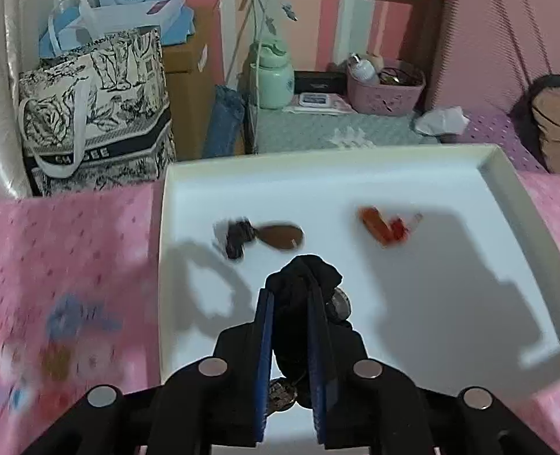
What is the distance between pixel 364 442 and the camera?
66 mm

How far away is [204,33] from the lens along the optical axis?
2.103ft

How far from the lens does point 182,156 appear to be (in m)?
0.732

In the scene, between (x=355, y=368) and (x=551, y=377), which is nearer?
(x=355, y=368)

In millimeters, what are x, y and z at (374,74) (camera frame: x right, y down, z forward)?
(235, -377, 810)

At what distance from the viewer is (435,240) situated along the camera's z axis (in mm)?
290

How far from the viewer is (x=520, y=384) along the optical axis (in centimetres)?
21.4

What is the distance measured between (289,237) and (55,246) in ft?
0.671

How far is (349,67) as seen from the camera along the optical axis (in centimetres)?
81.3

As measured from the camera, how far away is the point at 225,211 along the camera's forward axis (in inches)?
11.71

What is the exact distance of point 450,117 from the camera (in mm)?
755

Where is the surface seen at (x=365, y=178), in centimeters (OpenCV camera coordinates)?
(7.9, -4.6, 32.3)

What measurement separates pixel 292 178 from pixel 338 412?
0.259 meters

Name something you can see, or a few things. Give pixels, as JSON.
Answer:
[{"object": "black bracelet", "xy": [307, 275]}]

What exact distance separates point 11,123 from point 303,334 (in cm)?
42.1

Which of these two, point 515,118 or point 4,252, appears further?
point 515,118

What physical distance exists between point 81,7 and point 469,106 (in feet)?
2.964

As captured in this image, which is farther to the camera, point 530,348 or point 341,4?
point 341,4
